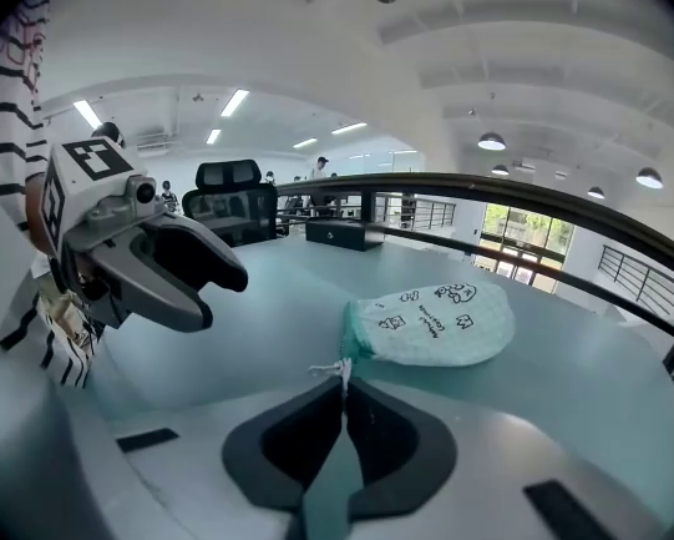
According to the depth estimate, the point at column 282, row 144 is 517.2 cm from the camera.
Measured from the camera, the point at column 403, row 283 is 37.8 cm away.
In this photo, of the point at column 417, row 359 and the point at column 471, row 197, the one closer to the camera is the point at column 417, row 359.
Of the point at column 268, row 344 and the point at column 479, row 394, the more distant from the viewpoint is the point at column 268, row 344.
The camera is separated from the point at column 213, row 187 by 88.4 cm.
